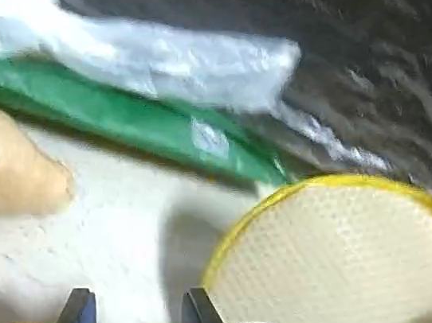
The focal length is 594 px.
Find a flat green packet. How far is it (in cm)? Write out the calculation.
Position in the image: (118, 111)
Opposite edges: (112, 144), (128, 93)
Apparent span = sqrt((128 - 112)**2 + (144 - 93)**2) = 53 px
True span ~ 2.4 cm
Distance from the camera = focal length * true span / apparent span = 594 * 2.4 / 53 = 26.9 cm
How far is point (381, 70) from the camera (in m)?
0.259
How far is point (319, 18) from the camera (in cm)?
25.5
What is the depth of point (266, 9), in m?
0.260
